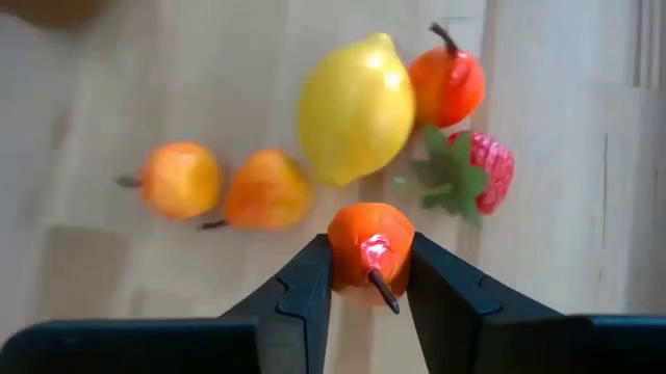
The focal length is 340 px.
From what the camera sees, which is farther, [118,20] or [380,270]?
[118,20]

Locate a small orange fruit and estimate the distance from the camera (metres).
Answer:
(369,247), 0.088 metres

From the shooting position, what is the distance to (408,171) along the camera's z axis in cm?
14.5

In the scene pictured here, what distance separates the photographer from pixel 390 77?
4.50 inches

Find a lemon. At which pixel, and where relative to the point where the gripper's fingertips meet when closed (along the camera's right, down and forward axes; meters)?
(356, 108), offset (-0.005, -0.045, 0.003)

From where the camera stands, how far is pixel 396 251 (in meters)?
0.090

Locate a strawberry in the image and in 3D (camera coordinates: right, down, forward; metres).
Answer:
(481, 171), at (0.050, -0.005, 0.118)

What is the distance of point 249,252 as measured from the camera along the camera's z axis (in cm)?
14.4

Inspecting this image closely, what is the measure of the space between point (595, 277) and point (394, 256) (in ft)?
0.349

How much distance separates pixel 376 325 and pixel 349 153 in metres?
0.075

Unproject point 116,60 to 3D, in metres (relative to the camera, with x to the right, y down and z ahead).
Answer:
(-0.103, -0.058, 0.153)

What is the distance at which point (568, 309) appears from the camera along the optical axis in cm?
13.8

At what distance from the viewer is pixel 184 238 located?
14.5 cm

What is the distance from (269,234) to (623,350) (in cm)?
12.5

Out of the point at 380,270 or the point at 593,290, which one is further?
the point at 593,290

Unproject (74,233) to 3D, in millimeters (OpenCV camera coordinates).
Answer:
(-117, 20, 147)

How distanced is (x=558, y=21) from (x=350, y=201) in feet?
0.405

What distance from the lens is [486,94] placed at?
0.483 ft

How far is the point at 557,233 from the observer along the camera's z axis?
14.1 centimetres
